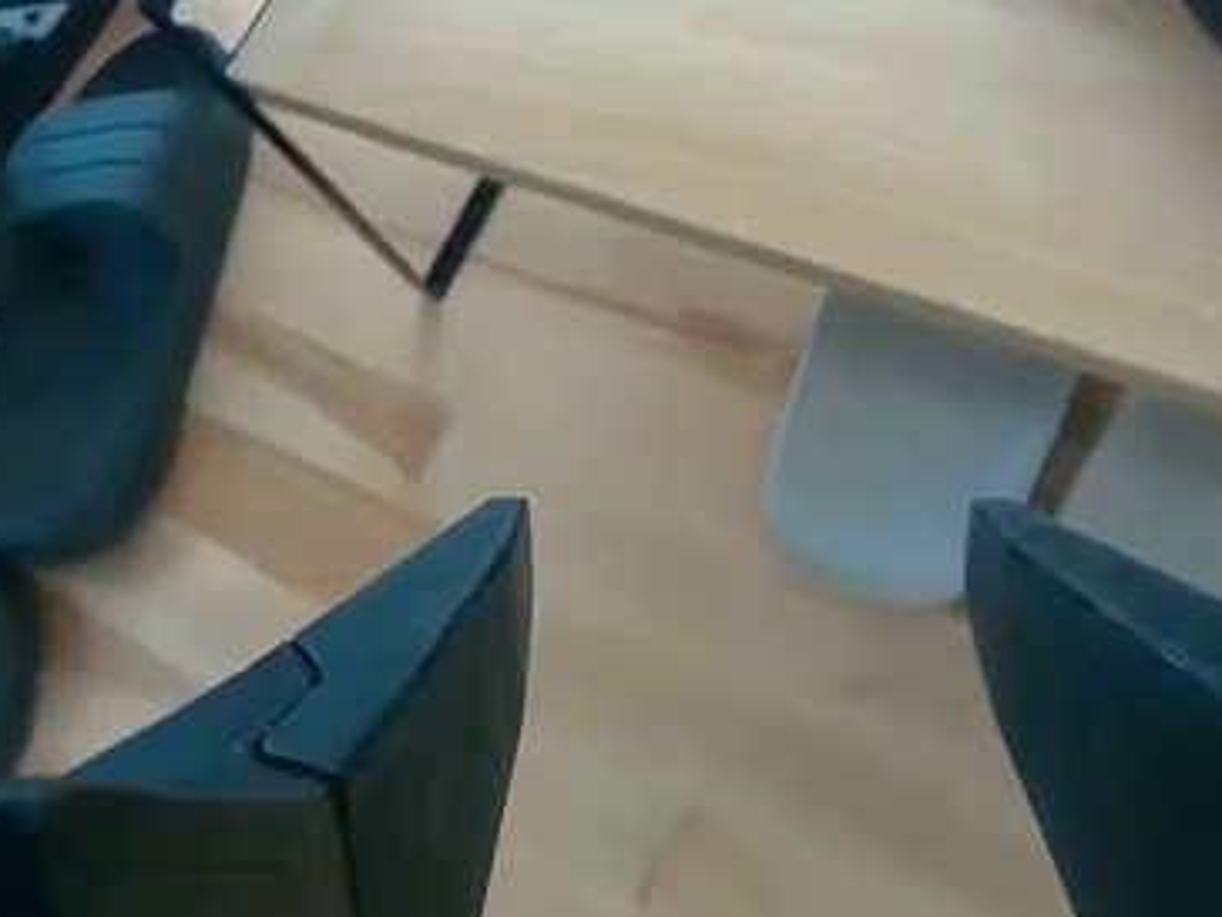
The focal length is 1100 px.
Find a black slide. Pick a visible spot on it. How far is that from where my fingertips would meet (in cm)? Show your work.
Where the fingertips would meet: pixel (781, 545), depth ≈ 10.9 cm
Black slide: pixel (129, 162), depth ≈ 43.5 cm
Forward = object depth − fingertip depth = 43.5 − 10.9 = 32.6 cm
Right of the fingertips ≈ -22.7 cm
Down from the fingertips ≈ -9.6 cm
Distance = √(forward² + right² + down²) = √(32.6² + (-22.7)² + (-9.6)²) = 40.9 cm
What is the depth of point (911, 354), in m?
0.380
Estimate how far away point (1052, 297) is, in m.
0.230
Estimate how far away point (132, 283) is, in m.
0.449
